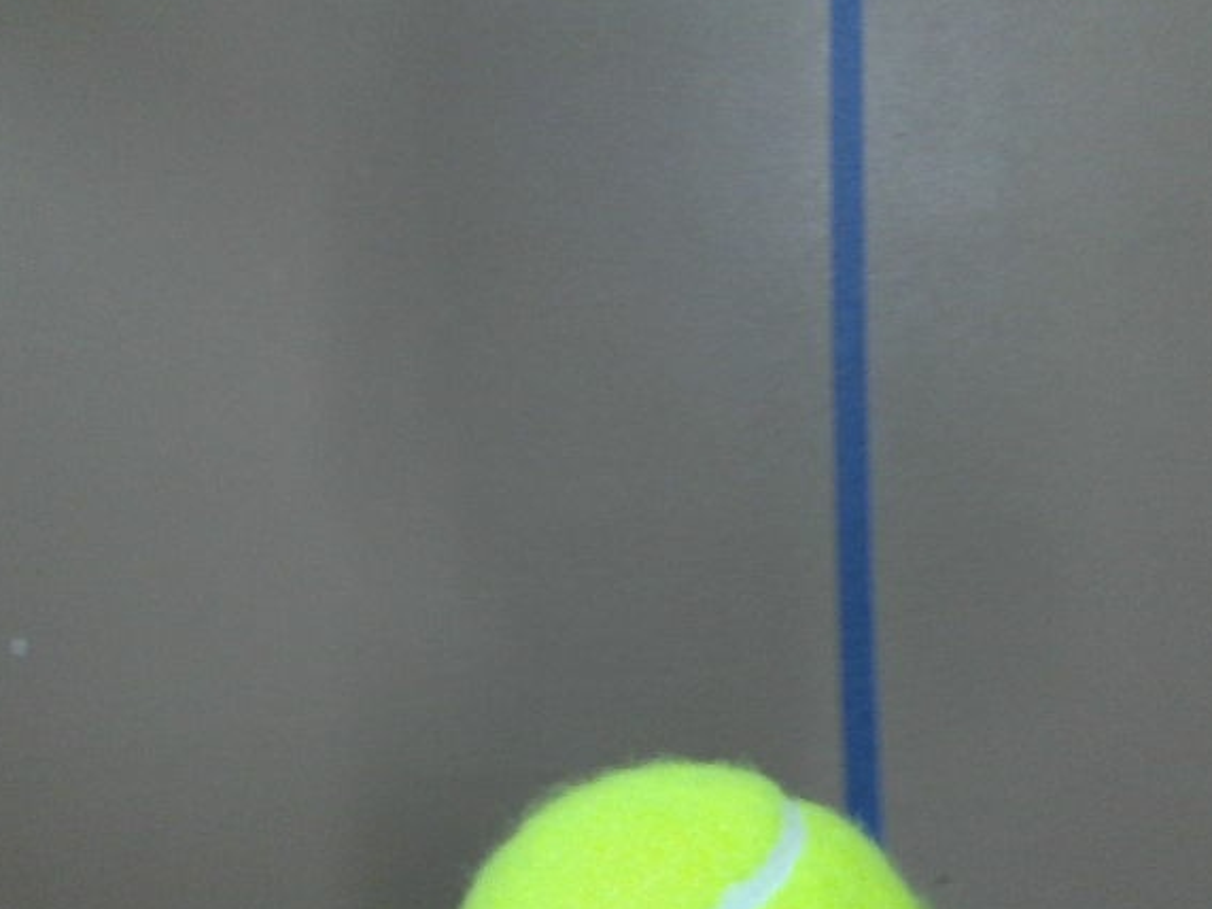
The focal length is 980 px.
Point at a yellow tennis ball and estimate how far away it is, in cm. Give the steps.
Location: (654, 873)
Opposite edges: (480, 872), (894, 872)
Apparent span = 894 − 480 = 414 px
Actual span ≈ 5.5 cm
Distance = focal length × actual span ÷ apparent span = 980 × 5.5 ÷ 414 = 13.0 cm
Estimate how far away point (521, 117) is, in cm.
31.6
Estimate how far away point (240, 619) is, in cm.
30.4
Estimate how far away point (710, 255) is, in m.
0.303
